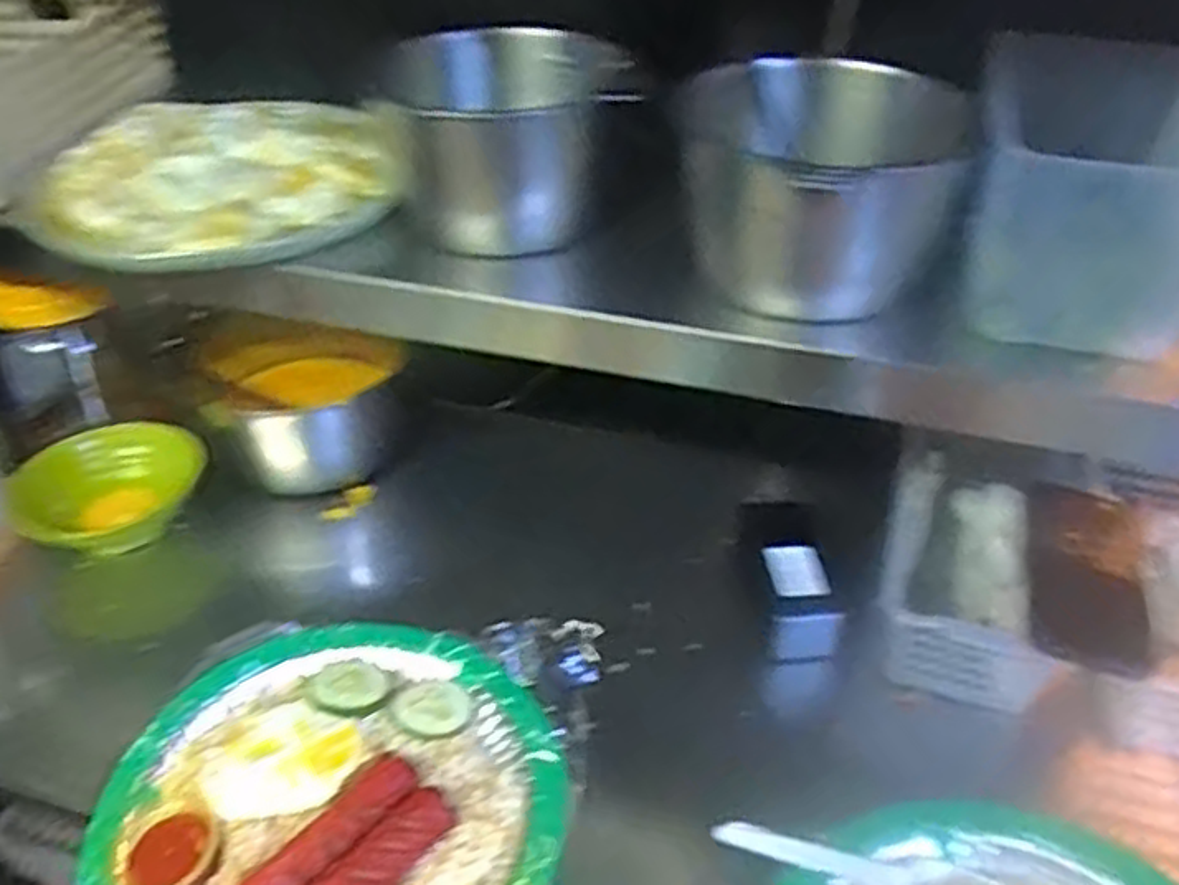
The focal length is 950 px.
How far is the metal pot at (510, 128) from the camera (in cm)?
61.8
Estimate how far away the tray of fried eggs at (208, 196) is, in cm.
62.1
